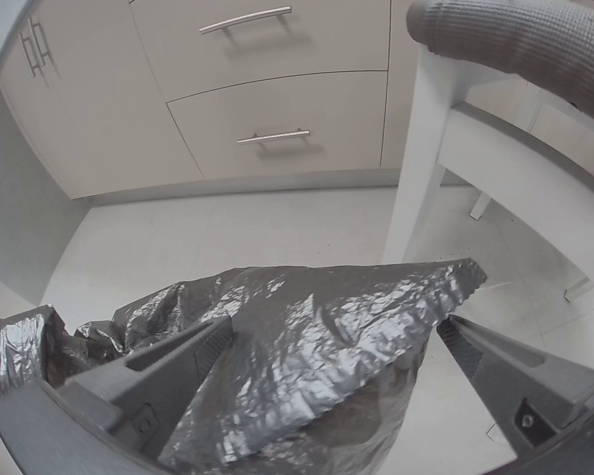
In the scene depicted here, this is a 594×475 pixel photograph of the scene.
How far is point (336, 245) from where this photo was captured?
1.650 feet

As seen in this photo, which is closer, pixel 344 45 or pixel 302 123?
pixel 344 45

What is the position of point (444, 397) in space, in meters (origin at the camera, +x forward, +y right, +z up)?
(0.280, 0.242, -0.290)

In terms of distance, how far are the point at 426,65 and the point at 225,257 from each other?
0.542 m

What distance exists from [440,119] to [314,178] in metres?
0.502

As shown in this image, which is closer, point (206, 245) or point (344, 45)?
point (344, 45)

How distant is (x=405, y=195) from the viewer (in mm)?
159

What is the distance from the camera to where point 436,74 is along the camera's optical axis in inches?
3.13

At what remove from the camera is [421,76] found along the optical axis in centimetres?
8.8

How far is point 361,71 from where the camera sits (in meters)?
0.295

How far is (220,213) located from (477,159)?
0.640 meters

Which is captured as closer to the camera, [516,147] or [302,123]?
[516,147]

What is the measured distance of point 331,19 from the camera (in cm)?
23.0

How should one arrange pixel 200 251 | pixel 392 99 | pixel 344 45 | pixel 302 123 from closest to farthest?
pixel 344 45 → pixel 392 99 → pixel 302 123 → pixel 200 251

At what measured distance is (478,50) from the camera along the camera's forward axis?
0.146 feet

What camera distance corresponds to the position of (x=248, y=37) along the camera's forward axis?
10.54 inches

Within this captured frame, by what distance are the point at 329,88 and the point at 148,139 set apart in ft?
1.487

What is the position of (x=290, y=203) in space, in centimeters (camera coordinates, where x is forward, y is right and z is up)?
(60.7, -1.9, 9.4)

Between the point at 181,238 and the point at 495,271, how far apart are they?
82.5 centimetres

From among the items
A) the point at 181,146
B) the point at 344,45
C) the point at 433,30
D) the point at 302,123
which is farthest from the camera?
the point at 181,146

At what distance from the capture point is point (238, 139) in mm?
446

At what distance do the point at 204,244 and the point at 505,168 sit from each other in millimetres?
621

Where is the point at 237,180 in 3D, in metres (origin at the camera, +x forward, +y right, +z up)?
(0.627, -0.180, 0.164)
